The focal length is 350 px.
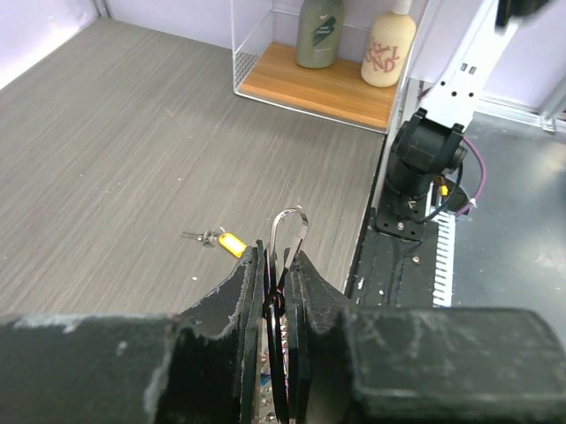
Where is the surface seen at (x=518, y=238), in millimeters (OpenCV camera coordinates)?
(354, 38, 518)

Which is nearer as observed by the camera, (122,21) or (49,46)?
(49,46)

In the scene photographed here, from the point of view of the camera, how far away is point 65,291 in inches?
16.99

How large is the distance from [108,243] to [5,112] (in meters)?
0.36

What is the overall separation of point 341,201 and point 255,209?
0.440 feet

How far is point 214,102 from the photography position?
2.143ft

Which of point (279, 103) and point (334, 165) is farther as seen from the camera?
point (279, 103)

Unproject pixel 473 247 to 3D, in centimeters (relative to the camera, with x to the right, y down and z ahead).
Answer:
(27.8, 5.0, 50.4)

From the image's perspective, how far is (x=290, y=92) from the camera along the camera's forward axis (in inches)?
26.24

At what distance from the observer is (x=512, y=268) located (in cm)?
48.8

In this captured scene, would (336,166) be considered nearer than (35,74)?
Yes

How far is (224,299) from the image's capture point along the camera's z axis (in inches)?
3.44

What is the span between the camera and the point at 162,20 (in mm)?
788

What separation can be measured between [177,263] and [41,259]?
179 millimetres

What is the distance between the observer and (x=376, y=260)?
1.580 feet

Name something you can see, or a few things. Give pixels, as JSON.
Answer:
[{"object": "keyring", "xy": [290, 211]}]

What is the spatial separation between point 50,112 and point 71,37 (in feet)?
0.83

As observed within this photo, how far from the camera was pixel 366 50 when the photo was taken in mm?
671
